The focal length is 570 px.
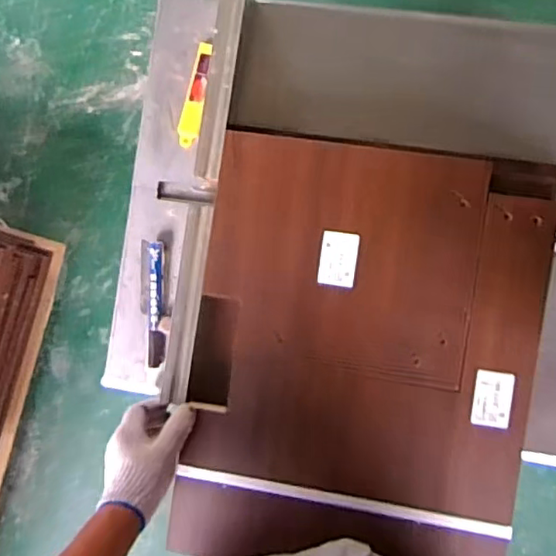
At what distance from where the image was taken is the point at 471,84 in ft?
2.33

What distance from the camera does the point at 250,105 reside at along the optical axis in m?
0.77

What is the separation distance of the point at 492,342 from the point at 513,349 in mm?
23

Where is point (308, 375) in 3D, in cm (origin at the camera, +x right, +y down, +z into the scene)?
(3.5, 11.4, 66.0)

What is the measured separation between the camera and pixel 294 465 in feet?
2.16

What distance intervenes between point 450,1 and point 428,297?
43.34 inches

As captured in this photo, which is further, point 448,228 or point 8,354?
point 8,354

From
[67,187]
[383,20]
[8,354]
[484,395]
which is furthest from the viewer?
[67,187]

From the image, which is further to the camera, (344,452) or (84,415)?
(84,415)

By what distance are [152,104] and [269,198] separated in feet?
0.75

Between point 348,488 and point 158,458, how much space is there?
21.6 centimetres

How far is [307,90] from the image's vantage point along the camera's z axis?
77.2cm

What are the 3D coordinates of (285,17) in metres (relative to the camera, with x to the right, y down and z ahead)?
(0.010, -0.339, 0.740)

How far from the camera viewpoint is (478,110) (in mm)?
717

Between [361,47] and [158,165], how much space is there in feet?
1.01

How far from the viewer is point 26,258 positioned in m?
1.29

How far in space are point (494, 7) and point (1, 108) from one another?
132.1 cm

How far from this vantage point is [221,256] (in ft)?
2.24

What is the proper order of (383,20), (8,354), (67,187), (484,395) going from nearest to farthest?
(484,395), (383,20), (8,354), (67,187)

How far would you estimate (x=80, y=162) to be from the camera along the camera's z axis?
1.55 metres

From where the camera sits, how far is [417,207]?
2.122 feet

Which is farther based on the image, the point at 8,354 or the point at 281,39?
the point at 8,354

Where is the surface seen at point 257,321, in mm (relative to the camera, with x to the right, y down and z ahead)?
(-24, 52, 675)
